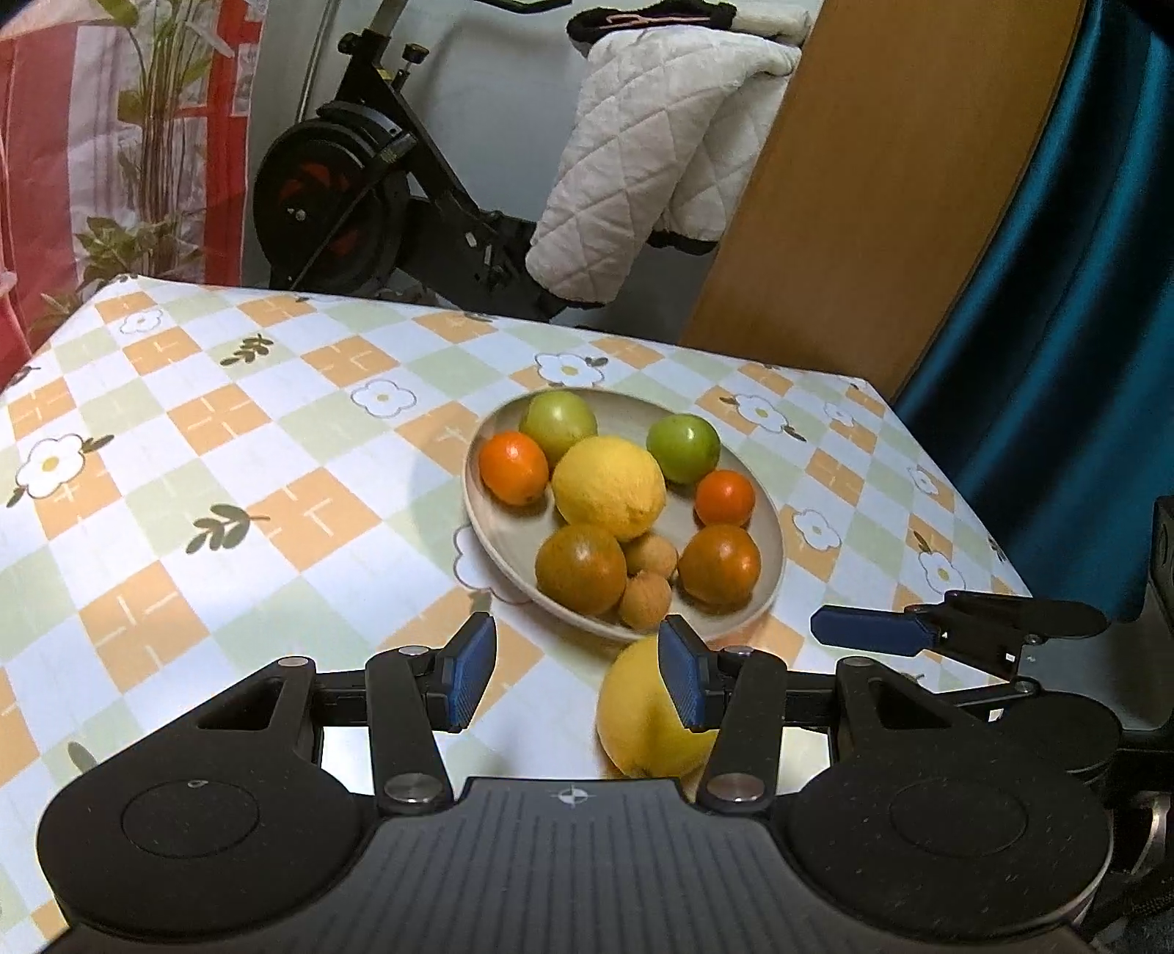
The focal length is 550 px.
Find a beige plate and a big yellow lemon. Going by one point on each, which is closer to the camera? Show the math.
Beige plate: at (771, 529), depth ~ 33.3 cm
Big yellow lemon: at (610, 486), depth ~ 26.9 cm
Compare the depths: 26.9 < 33.3
Closer: big yellow lemon
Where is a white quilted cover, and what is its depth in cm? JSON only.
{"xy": [661, 162], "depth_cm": 68.1}
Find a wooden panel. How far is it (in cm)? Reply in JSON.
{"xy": [881, 184], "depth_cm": 50.9}
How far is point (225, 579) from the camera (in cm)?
22.8
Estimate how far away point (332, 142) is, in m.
0.930
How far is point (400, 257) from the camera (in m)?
1.154
